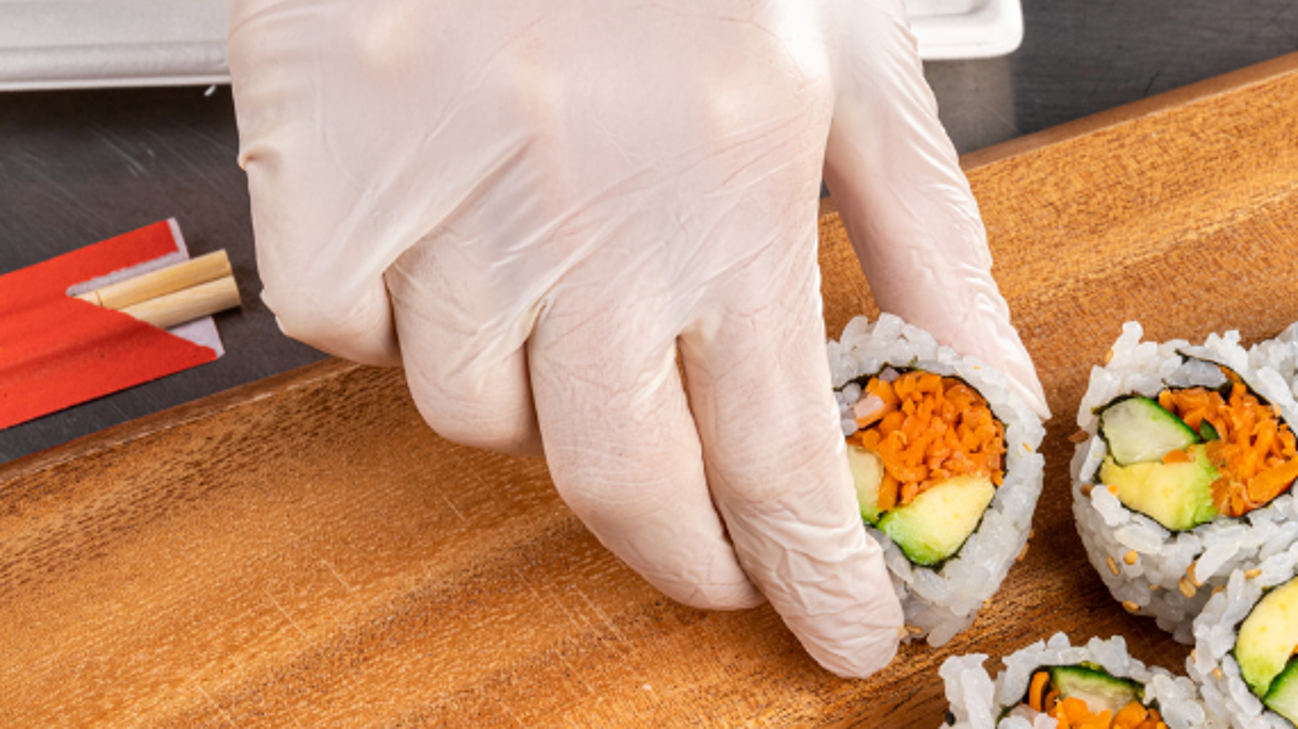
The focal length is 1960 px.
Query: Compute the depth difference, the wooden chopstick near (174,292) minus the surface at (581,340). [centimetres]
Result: 6.8
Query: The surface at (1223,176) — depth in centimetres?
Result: 32.0
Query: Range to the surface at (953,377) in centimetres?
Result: 28.1
